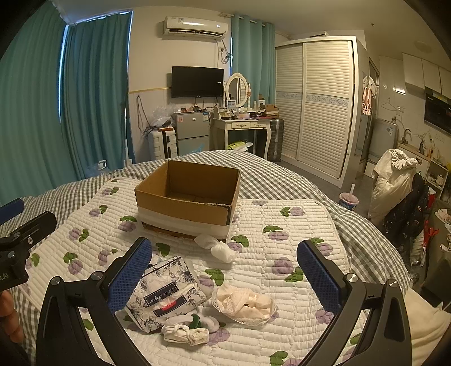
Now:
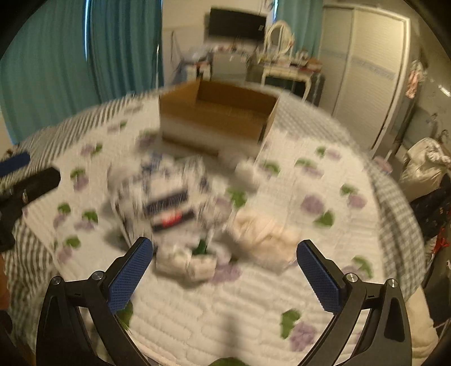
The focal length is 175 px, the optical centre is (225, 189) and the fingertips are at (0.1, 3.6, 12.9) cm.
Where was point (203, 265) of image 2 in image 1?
[199, 334]
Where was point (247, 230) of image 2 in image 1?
[227, 303]
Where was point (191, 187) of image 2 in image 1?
[178, 279]
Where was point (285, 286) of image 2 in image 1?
[268, 336]
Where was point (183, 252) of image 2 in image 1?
[182, 328]
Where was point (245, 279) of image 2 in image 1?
[234, 338]
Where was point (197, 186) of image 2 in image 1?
[183, 277]
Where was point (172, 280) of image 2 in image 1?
[178, 347]
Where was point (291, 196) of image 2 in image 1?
[262, 261]
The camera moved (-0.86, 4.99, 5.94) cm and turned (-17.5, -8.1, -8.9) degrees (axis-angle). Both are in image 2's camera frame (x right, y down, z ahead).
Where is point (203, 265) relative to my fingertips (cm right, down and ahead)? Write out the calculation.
Match in image 1: (199, 334)
Lens distortion: too large to triangulate
Estimated depth ≈ 15.8 cm
Right of the camera ≈ -2.1 cm
Down from the camera ≈ 7.4 cm
Offset = (right, down, depth) − fingertips = (-2.1, 7.4, 15.8) − (0.1, 3.6, 12.9) = (-2.2, 3.8, 2.9) cm
Between the fingers? no
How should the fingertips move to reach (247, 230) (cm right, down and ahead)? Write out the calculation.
Match in image 1: (227, 303)
Lens distortion: too large to triangulate
Estimated depth ≈ 19.5 cm
Right of the camera = (x − centre x) × depth ÷ focal length = (247 − 225) × 19.5 ÷ 175 = 2.5 cm
Down from the camera = (y − centre y) × depth ÷ focal length = (230 − 189) × 19.5 ÷ 175 = 4.6 cm
Offset = (right, down, depth) − fingertips = (2.5, 4.6, 19.5) − (0.1, 3.6, 12.9) = (2.4, 1.0, 6.6) cm
Between the fingers? no
